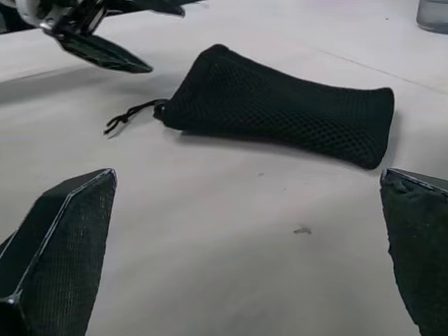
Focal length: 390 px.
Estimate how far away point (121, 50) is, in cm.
32.7
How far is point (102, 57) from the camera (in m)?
0.332
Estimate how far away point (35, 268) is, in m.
0.061
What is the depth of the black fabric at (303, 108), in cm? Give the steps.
Physical size ≈ 14.4 cm
Edge pixels: (181, 83), (389, 126)
Apparent size = sqrt((389 - 181)^2 + (126 - 83)^2) = 212 px
Depth = focal length * physical size / apparent size = 390 * 14.4 / 212 = 26.5 cm
